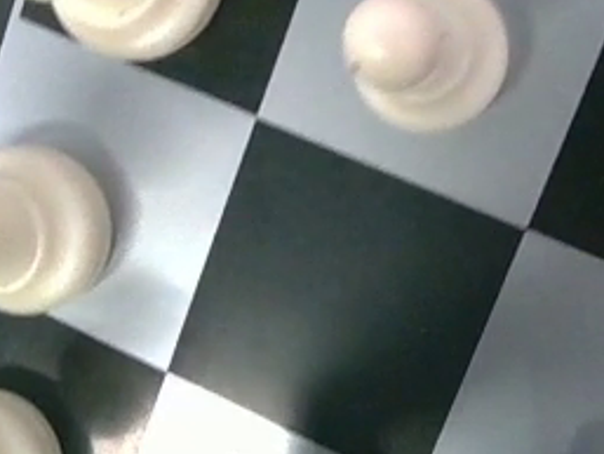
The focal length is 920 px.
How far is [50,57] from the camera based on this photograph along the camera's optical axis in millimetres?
108

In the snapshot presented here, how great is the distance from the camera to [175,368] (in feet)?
0.35

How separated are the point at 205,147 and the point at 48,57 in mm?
22

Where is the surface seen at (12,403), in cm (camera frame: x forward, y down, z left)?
(11.2, 2.1, 3.4)

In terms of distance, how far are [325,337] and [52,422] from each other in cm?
3.7

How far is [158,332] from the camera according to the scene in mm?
108

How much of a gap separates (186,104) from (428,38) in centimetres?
3.8

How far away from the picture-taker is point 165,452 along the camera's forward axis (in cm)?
11.0

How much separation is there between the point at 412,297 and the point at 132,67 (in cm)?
4.1

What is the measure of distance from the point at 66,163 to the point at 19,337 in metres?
0.02

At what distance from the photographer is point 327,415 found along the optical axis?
103 millimetres

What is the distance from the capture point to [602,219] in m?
0.09

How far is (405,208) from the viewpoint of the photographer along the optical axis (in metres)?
0.10

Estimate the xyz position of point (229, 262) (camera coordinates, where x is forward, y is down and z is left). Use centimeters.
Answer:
(10.4, 0.4, 0.8)

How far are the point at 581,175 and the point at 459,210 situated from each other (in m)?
0.01

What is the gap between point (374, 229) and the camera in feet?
0.32

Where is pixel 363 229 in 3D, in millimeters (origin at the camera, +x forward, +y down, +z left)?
(99, 0, -7)

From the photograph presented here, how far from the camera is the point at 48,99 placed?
10.9 cm
